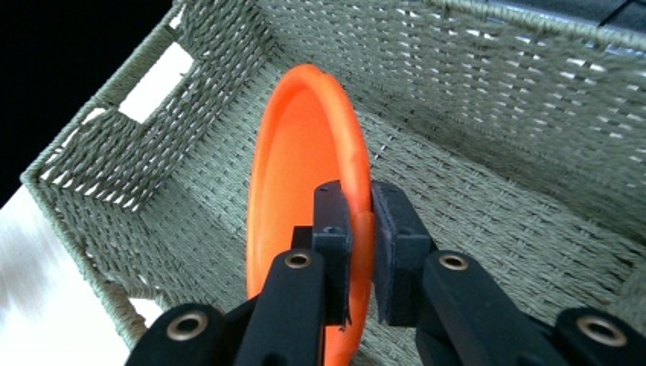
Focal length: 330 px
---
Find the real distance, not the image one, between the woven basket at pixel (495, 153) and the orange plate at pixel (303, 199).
0.161 meters

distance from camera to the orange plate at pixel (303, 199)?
0.205 meters

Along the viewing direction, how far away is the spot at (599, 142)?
0.201 meters

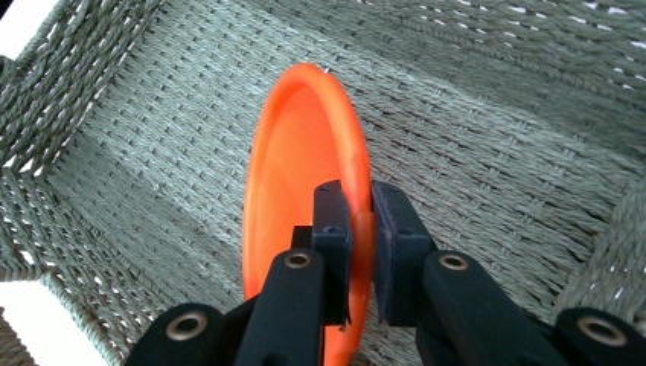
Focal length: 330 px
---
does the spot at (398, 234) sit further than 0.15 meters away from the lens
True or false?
false

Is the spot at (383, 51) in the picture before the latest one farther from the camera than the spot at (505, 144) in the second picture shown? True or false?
true

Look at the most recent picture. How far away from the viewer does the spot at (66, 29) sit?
0.253 meters

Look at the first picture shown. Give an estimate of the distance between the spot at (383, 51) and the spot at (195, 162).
0.227 meters

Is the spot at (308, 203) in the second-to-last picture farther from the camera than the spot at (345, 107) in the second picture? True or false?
true

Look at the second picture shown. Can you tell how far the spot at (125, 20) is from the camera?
0.284 meters

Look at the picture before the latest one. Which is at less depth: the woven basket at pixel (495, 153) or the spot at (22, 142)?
the woven basket at pixel (495, 153)

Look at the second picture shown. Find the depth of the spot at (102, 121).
0.295 meters

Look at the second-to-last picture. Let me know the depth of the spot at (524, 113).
0.221 meters

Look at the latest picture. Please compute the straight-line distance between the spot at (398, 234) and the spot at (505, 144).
0.151 meters

